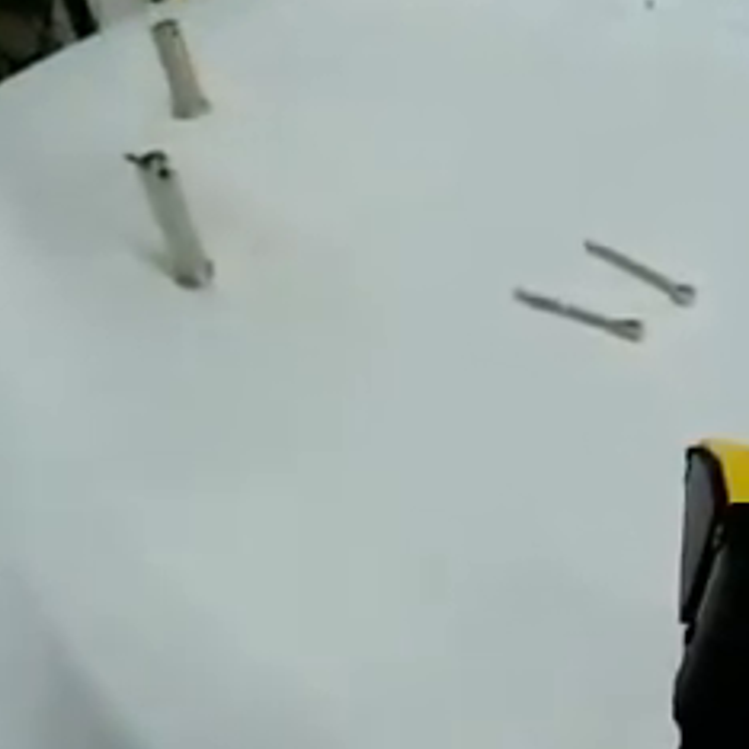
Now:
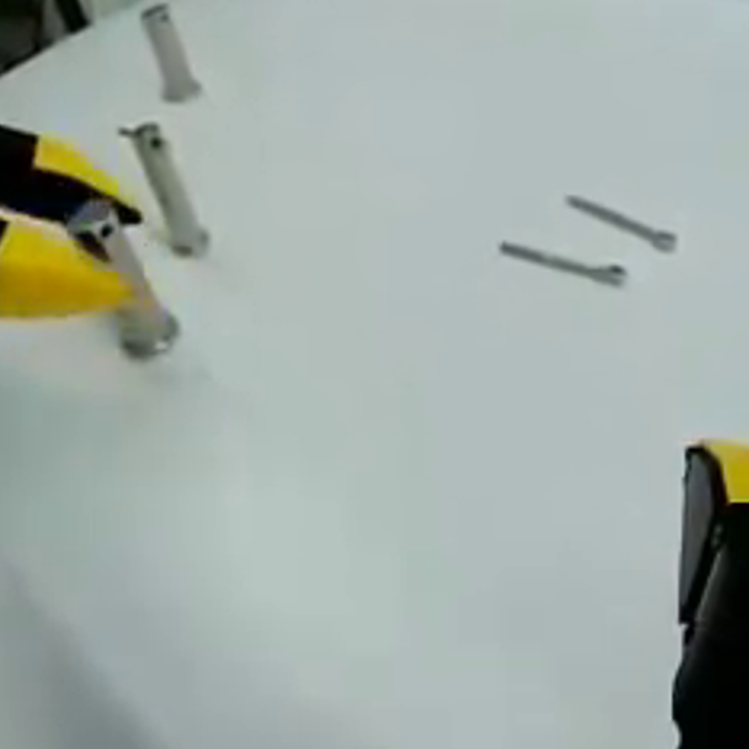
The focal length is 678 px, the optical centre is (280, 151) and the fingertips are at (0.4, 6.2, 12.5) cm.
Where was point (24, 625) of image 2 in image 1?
[21, 627]
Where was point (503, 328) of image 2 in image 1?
[516, 379]
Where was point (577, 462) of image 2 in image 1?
[587, 521]
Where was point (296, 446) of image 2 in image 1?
[301, 486]
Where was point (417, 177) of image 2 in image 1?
[431, 213]
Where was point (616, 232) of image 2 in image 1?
[634, 281]
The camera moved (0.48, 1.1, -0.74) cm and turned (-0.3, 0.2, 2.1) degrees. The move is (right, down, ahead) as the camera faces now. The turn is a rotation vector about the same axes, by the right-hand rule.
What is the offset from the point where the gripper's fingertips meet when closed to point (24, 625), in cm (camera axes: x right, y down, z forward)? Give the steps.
Match in image 1: (21, 627)
Lens distortion: too large to triangulate
Estimated depth ≈ 15.9 cm
Right of the camera ≈ -7.9 cm
Down from the camera ≈ 14.6 cm
From the fingertips = (right, down, depth) − fingertips = (-7.9, 14.6, 15.9) − (0.4, 6.2, 12.5) = (-8.3, 8.4, 3.4) cm
Would the fingertips close on that exact spot? no
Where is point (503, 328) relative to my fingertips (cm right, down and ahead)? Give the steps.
Match in image 1: (516, 379)
Lens distortion: too large to triangulate
Estimated depth ≈ 22.3 cm
Right of the camera ≈ 7.8 cm
Down from the camera ≈ 6.2 cm
From the fingertips = (right, down, depth) − fingertips = (7.8, 6.2, 22.3) − (0.4, 6.2, 12.5) = (7.4, 0.0, 9.8) cm
Would the fingertips close on that exact spot? no
